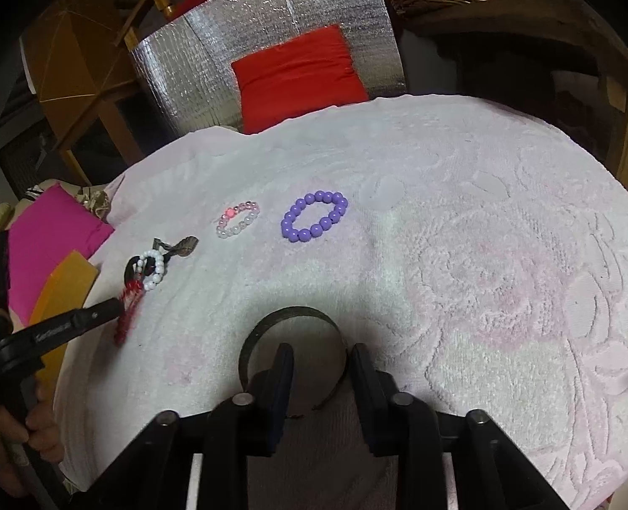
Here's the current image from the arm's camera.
Does the surface at x=483, y=385 appear deeper in the image than the surface at x=245, y=204? Write 1 for yes and 0 for no.
Answer:
0
Does the surface at x=138, y=410 appear deeper in the image than the surface at x=164, y=136? Write 1 for yes and 0 for no.
Answer:
0
How far away does the surface at x=265, y=282 sit from the point where this was shot? Round it.
Answer:
Approx. 18 centimeters.
What depth does the camera see the surface at x=181, y=377 at? Round it.
Answer:
Approx. 14 centimeters.
How far is the surface at x=265, y=282 to the surface at x=310, y=271? Round it.
Answer:
Approx. 3 centimeters.
Estimate how far from the lens the surface at x=310, y=271 is. Round it.
Answer:
Approx. 17 centimeters.
